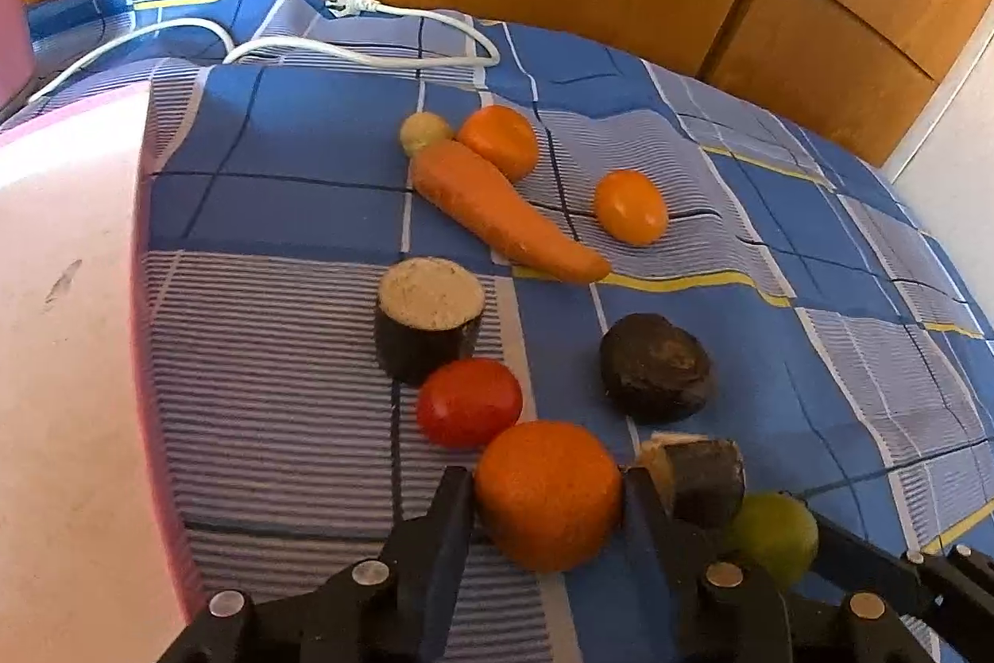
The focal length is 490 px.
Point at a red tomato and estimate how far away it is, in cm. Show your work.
Position in the image: (469, 402)
Edge pixels: (424, 435), (510, 370)
Size in the image = sqrt((510 - 424)^2 + (435 - 370)^2) = 108 px
Real size ≈ 3.1 cm
Distance from the camera = focal length * real size / size in the image = 490 * 3.1 / 108 = 14.1 cm
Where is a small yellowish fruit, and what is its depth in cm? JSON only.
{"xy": [422, 132], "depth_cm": 21.1}
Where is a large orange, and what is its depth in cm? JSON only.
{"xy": [549, 494], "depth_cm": 10.7}
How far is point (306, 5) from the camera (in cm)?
29.2
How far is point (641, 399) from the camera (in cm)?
15.8
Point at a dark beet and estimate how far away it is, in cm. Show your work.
Position in the image: (656, 366)
Edge pixels: (654, 313), (659, 424)
Size in the image = sqrt((659 - 654)^2 + (424 - 313)^2) = 111 px
Real size ≈ 4.0 cm
Distance from the camera = focal length * real size / size in the image = 490 * 4.0 / 111 = 17.7 cm
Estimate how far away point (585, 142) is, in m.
0.28
